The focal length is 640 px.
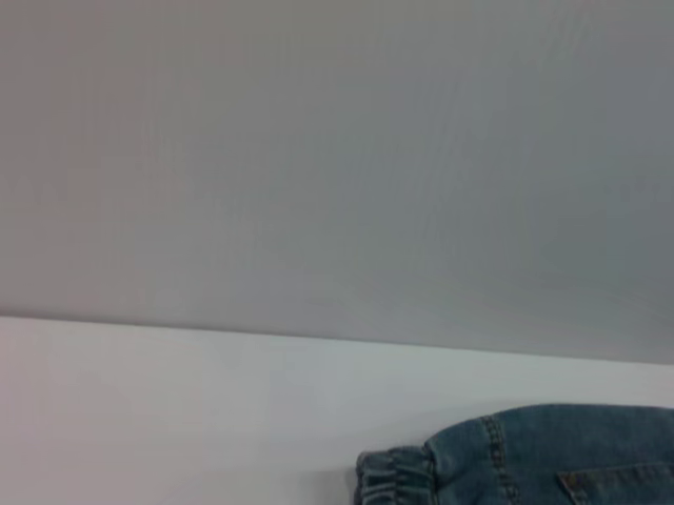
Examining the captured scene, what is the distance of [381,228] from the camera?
40.2cm

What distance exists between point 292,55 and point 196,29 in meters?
0.050

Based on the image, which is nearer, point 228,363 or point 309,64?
point 309,64

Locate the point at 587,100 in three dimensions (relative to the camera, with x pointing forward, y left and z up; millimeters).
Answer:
(357, -142, 87)

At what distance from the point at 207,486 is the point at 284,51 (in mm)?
233

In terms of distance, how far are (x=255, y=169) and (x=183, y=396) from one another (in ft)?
0.474

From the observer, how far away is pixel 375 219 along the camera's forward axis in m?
0.397

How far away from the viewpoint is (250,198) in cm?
38.6

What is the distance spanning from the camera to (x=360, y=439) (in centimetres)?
38.1

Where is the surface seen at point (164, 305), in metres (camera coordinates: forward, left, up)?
(0.433, 0.111, -0.033)

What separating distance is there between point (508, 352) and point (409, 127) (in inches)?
7.78

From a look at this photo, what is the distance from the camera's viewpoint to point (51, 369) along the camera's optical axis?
0.398 m

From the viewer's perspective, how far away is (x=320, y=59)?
33.8 centimetres

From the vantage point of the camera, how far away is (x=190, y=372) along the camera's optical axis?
409 mm

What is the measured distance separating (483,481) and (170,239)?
0.232 meters

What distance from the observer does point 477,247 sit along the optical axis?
41.3 centimetres

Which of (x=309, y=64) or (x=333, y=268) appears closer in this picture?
(x=309, y=64)

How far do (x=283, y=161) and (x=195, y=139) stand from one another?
5.1cm

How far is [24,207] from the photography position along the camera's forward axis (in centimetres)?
38.4

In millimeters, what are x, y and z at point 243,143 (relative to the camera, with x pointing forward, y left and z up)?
(365, 49, 65)
